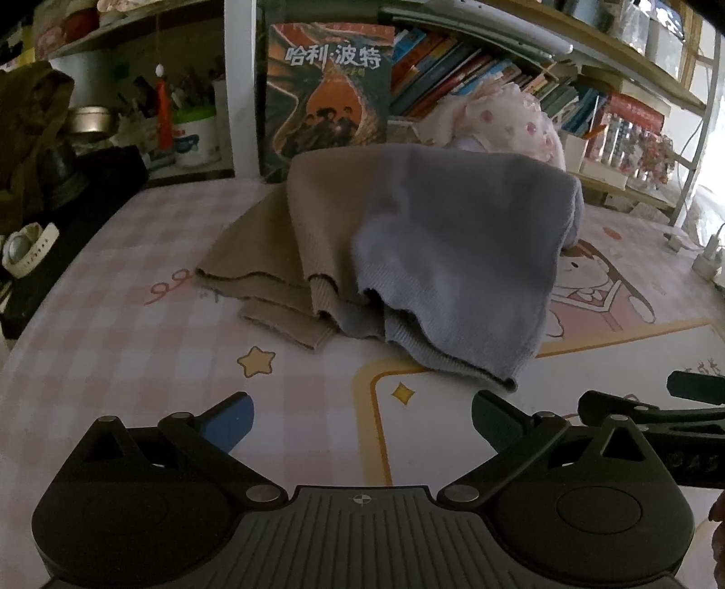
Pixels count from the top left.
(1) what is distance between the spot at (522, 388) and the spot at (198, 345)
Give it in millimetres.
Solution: 228 millimetres
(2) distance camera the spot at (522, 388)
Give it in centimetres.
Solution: 21.0 centimetres
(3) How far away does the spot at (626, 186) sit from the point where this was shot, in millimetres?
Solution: 523 millimetres
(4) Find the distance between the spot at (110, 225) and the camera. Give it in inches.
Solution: 13.6 inches
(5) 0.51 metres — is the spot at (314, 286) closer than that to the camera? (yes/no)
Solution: Yes
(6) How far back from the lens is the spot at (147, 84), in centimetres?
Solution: 44.7 centimetres
